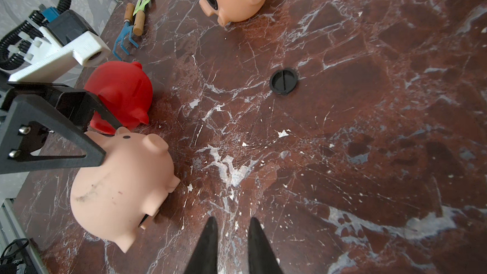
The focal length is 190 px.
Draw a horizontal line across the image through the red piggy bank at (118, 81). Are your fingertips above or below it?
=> In the image, the fingertips are below the red piggy bank at (118, 81).
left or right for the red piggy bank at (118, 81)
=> The answer is left.
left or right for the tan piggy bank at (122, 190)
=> The answer is left.
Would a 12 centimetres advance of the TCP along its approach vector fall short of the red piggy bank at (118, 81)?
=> Yes.
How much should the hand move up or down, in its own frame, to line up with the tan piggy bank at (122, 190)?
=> Shift 6.4 centimetres down.
